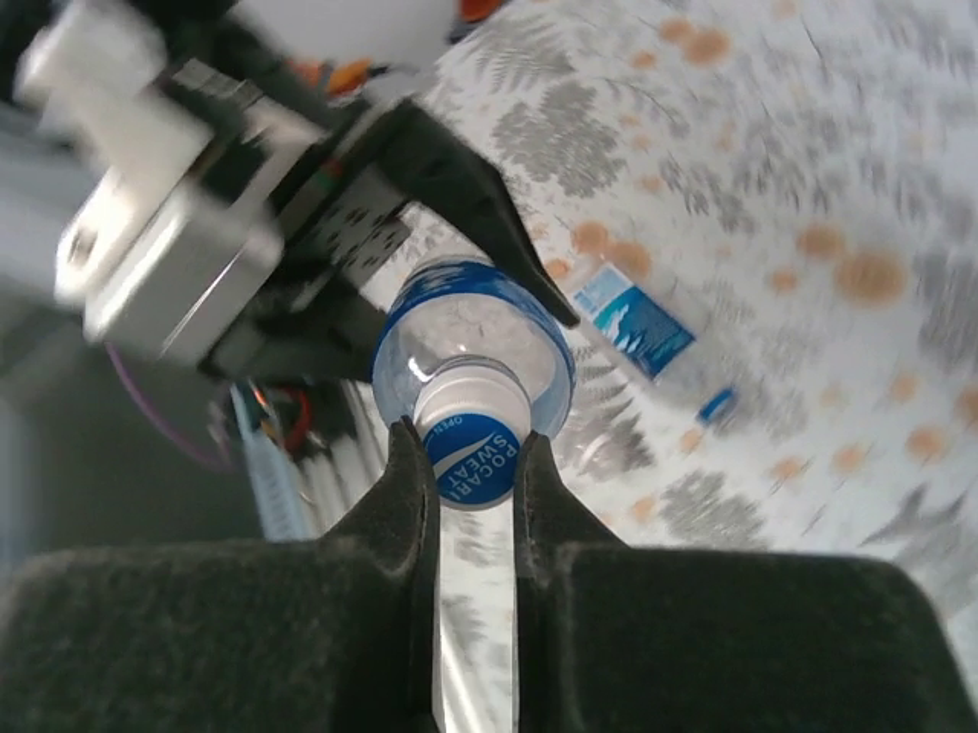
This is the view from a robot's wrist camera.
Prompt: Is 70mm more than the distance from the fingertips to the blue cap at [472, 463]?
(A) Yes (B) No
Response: (A)

